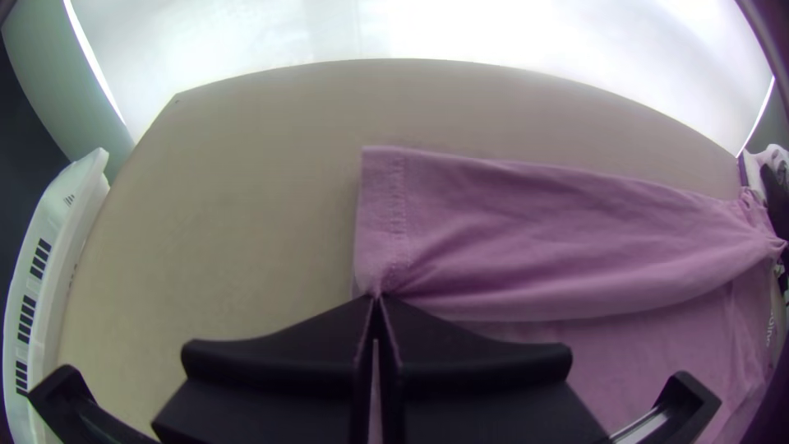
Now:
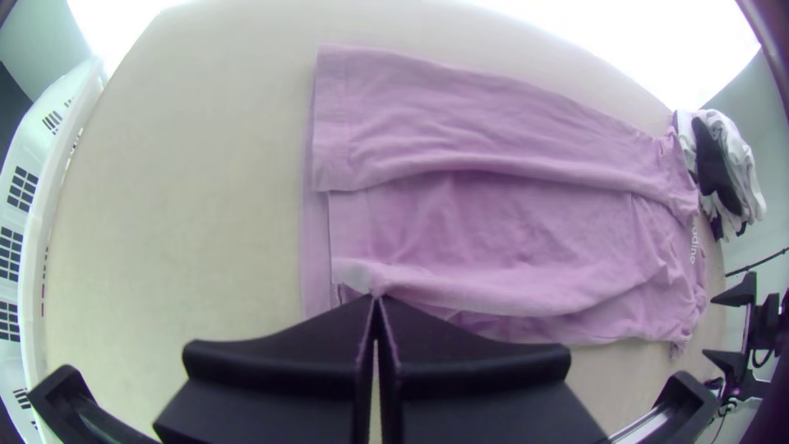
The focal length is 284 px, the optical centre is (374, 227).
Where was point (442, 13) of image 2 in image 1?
[520, 96]
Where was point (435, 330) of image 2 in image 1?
on the gripper
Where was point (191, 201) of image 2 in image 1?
hidden
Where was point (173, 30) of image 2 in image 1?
[180, 126]
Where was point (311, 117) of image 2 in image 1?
hidden
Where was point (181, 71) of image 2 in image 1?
[179, 197]
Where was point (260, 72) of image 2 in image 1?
[278, 219]
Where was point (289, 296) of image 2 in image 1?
out of view
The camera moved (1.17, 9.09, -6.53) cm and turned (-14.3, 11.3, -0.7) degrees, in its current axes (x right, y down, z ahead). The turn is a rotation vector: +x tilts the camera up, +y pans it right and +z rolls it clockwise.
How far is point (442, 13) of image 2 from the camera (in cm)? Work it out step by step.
Same point in image 1: (520, 96)
Lens distortion: too large to triangulate
Estimated depth ≈ 27.0 cm
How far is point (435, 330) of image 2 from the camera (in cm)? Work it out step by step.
Same point in image 1: it moves with the camera, so can't triangulate
Estimated depth ≈ 6.3 cm
